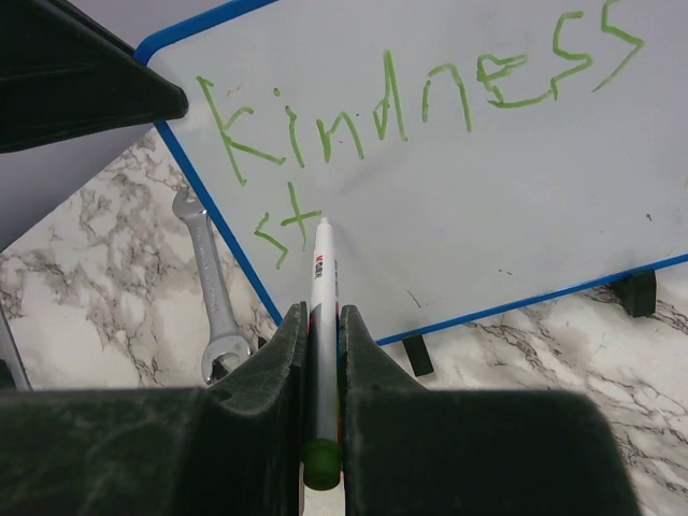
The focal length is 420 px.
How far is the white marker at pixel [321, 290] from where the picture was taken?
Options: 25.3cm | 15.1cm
15.1cm
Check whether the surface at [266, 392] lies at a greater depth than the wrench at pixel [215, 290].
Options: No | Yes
No
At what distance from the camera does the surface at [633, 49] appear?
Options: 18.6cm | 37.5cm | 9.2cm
18.6cm
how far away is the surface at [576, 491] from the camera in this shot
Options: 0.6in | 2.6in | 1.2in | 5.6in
1.2in
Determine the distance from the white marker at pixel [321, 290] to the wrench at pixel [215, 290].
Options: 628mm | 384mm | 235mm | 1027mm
235mm
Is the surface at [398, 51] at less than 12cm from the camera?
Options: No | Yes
No
